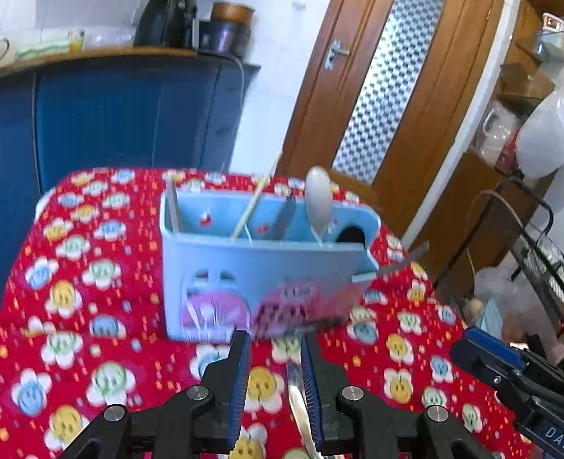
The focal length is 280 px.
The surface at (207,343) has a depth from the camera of 215 mm.
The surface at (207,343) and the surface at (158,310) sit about 66 mm from each other.
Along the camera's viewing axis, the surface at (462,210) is 1077 mm out.
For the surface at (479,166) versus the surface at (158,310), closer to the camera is the surface at (158,310).
